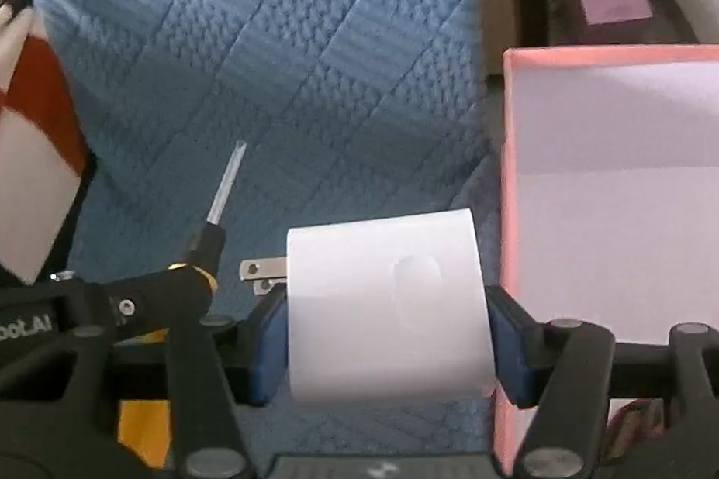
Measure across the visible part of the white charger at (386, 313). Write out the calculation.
True size ≈ 4.1 cm
Edges: (379, 219), (393, 398)
Apparent size = √((393 − 379)² + (398 − 219)²) = 180 px
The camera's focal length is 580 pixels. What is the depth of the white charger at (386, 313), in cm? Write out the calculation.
Distance from the camera = focal length × true size / apparent size = 580 × 4.1 / 180 = 13.2 cm
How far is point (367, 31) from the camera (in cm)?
39.6
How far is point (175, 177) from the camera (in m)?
0.49
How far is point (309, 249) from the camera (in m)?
0.13
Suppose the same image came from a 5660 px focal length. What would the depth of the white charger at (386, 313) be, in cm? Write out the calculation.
Distance from the camera = focal length × true size / apparent size = 5660 × 4.1 / 180 = 128.9 cm
